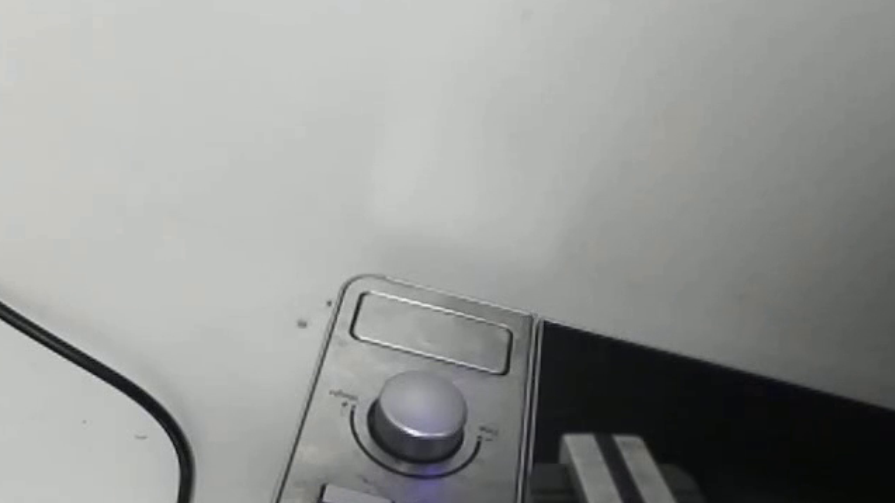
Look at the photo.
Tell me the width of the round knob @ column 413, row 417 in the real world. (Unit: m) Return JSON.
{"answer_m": 0.032}

